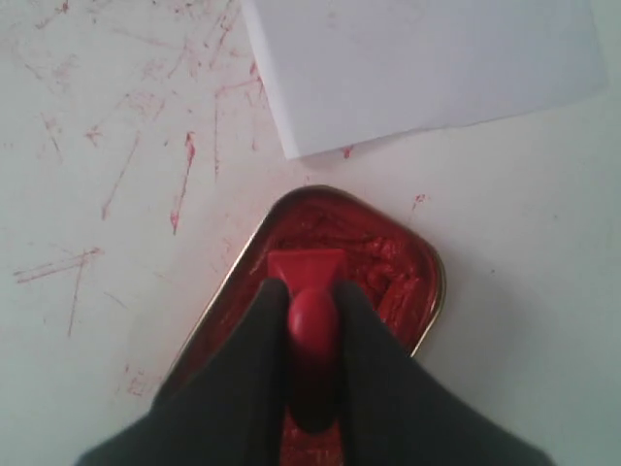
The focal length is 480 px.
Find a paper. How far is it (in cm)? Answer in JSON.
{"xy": [354, 70], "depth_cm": 22.5}
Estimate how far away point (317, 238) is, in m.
0.20
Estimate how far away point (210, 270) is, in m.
0.22
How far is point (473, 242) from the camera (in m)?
0.22
